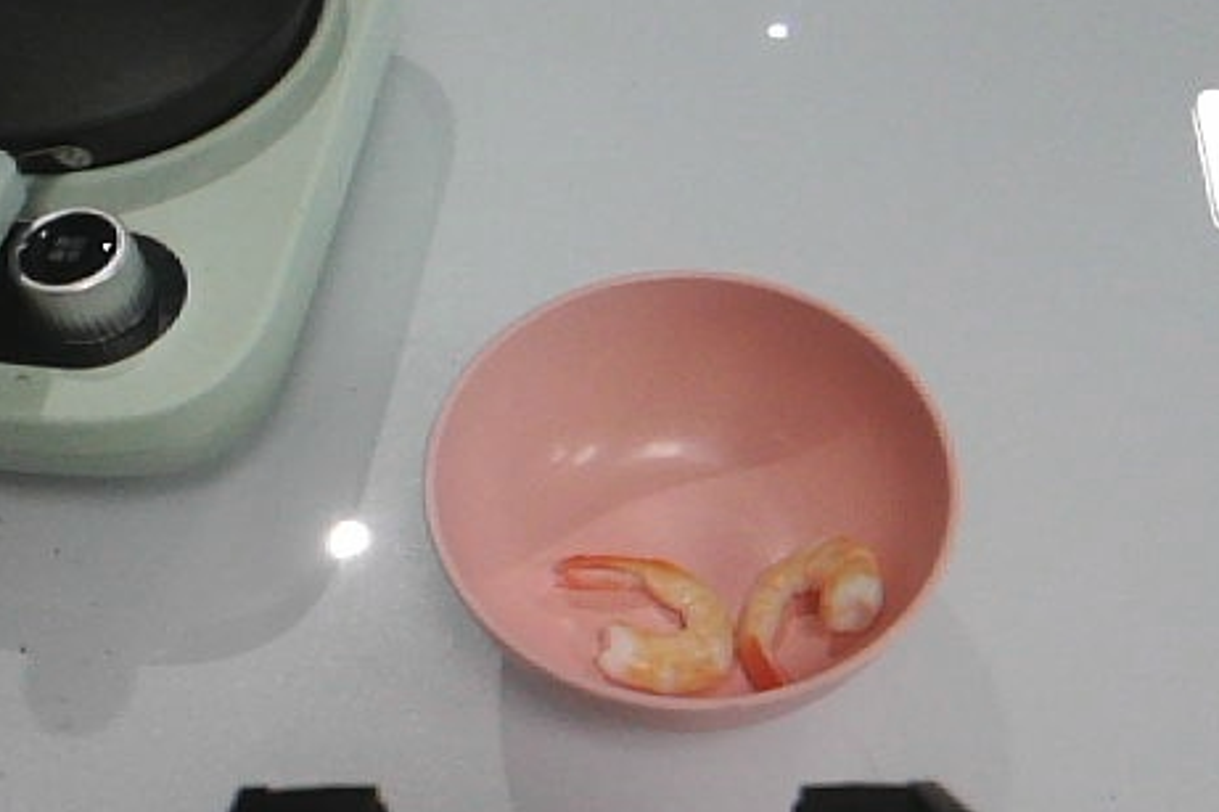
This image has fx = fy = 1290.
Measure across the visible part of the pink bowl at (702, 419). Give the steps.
Physical span ~ 13.1 cm
Edge pixels: (443, 410), (939, 576)
Span in pixels = sqrt((939 - 443)**2 + (576 - 410)**2) = 523 px
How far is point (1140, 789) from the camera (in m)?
0.34
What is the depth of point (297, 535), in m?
0.39
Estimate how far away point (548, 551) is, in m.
0.37
